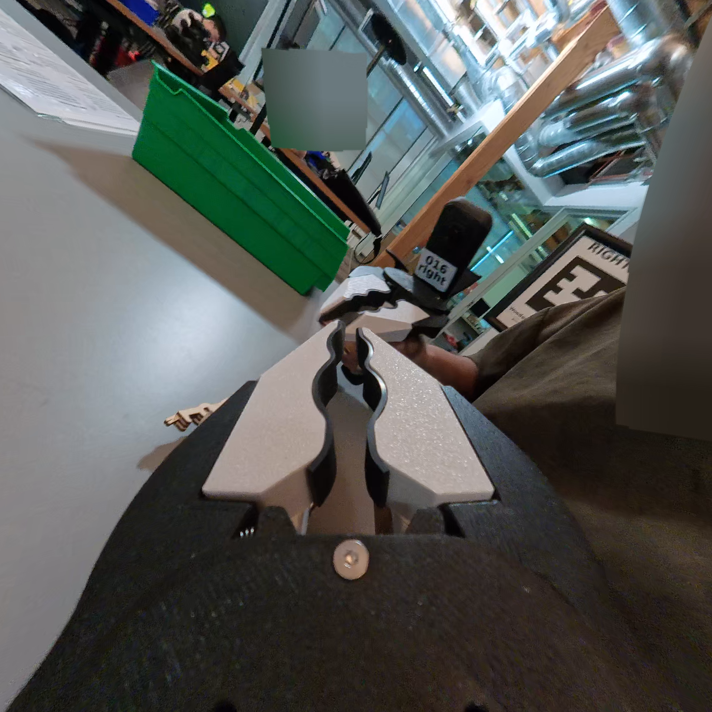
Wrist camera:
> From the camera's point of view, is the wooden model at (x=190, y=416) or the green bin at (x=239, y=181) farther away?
green bin
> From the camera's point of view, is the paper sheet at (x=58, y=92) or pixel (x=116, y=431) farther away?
paper sheet at (x=58, y=92)
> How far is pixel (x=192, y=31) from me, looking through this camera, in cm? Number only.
251.3
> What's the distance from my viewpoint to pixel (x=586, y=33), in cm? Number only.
205.9
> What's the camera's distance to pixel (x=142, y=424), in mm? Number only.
156
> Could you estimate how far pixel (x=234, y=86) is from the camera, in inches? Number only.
142.4
